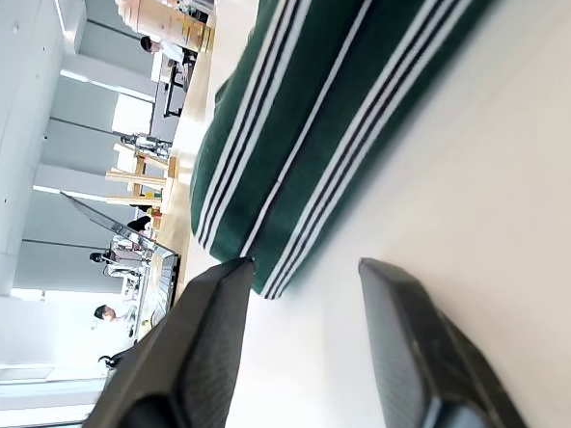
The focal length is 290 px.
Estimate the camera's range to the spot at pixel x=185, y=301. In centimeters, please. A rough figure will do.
Approximately 7 centimeters.
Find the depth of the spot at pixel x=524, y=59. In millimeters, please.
That's 66 millimeters.
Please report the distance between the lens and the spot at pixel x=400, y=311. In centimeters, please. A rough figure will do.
The depth is 6 centimeters.
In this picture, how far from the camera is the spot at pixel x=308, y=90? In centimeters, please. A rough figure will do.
About 10 centimeters.
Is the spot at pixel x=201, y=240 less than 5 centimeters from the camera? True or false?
False.
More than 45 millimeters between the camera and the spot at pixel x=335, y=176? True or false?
True.
